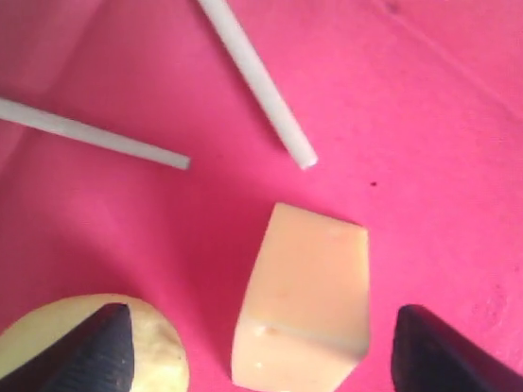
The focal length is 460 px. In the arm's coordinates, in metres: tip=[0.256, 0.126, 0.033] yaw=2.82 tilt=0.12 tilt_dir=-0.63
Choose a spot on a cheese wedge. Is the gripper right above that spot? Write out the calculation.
Cheese wedge: at (305, 297)
Spot straight below the gripper: (267, 336)
Offset right in the image ≈ 0.009 m
Offset up in the image ≈ 0.008 m
Image right, in the arm's axes = (cos(yaw), sin(yaw)) = (cos(2.82), sin(2.82)) = (-0.949, 0.316)
Image up, in the arm's axes = (-sin(yaw), cos(yaw)) = (-0.316, -0.949)
Move = offset right × image right + offset up × image up = 0.009 × (-0.949, 0.316) + 0.008 × (-0.316, -0.949) = (-0.011, -0.005) m
Goal = tip + move = (0.256, 0.126) + (-0.011, -0.005) = (0.245, 0.121) m
Length of the move = √((-0.011)² + (-0.005)²) = 0.012 m
Lined up (within 0.02 m)? 0.012 < 0.02, so yes
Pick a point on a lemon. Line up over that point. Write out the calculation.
Lemon: at (158, 371)
Spot straight below the gripper: (267, 336)
Offset right in the image ≈ -0.033 m
Offset up in the image ≈ -0.021 m
Image right, in the arm's axes = (cos(yaw), sin(yaw)) = (cos(2.82), sin(2.82)) = (-0.949, 0.316)
Image up, in the arm's axes = (-sin(yaw), cos(yaw)) = (-0.316, -0.949)
Move = offset right × image right + offset up × image up = -0.033 × (-0.949, 0.316) + (-0.021) × (-0.316, -0.949) = (0.038, 0.010) m
Goal = tip + move = (0.256, 0.126) + (0.038, 0.010) = (0.294, 0.136) m
Length of the move = √(0.038² + 0.010²) = 0.039 m
Lined up to begin with (within 0.02 m)? 0.039 ≥ 0.02, so no
